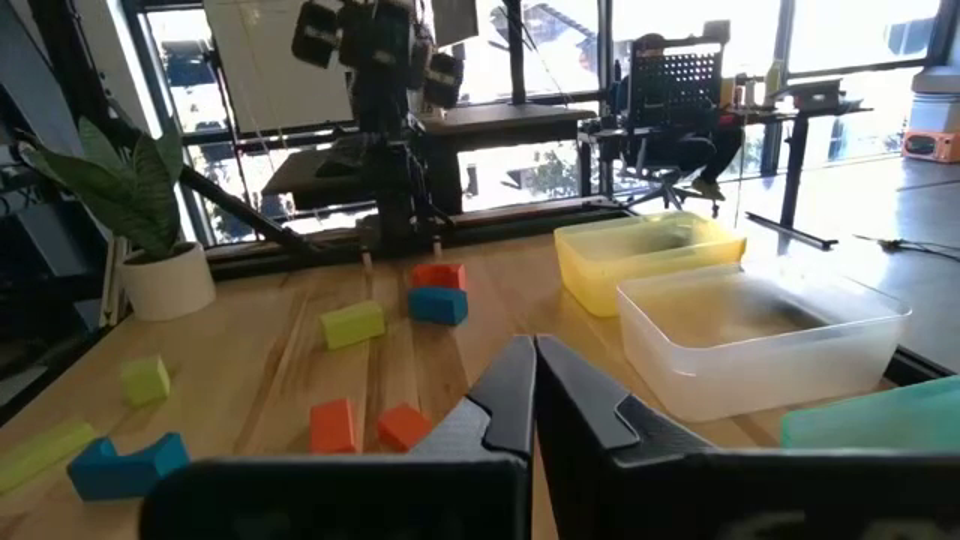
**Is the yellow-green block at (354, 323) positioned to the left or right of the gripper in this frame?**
Easy: left.

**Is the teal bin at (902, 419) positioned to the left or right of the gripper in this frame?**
Easy: right.

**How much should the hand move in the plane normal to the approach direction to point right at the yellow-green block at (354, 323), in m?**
Shift 0.151 m left and 0.172 m down.

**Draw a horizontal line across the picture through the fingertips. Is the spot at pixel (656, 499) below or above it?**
In the picture, the spot at pixel (656, 499) is below the fingertips.

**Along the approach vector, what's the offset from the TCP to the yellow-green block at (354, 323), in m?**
0.357 m.

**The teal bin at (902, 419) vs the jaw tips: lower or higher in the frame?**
In the frame, the teal bin at (902, 419) appears lower than the jaw tips.

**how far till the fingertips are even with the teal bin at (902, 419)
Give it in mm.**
130 mm forward.

